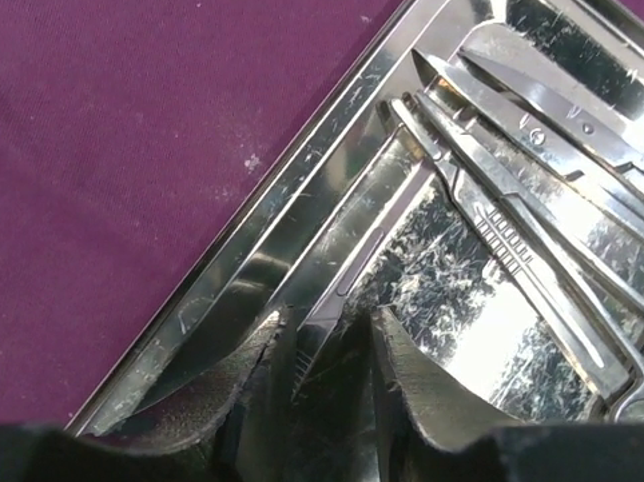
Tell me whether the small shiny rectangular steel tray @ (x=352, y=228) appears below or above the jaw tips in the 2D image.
The small shiny rectangular steel tray @ (x=352, y=228) appears above the jaw tips in the 2D image.
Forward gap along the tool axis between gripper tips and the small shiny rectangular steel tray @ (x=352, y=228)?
I'd say 0.9 in.
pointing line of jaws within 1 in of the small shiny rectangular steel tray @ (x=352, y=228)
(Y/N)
Y
